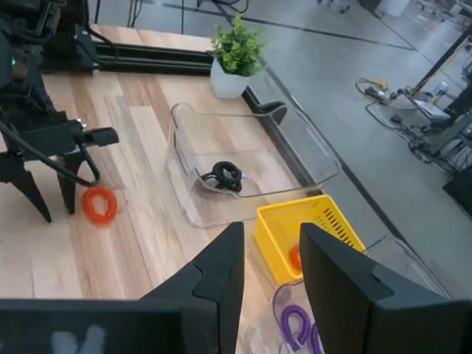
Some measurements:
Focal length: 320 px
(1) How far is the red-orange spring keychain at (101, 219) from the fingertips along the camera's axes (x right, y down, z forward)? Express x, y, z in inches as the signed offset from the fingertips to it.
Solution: [-7.8, 1.4, 12.4]
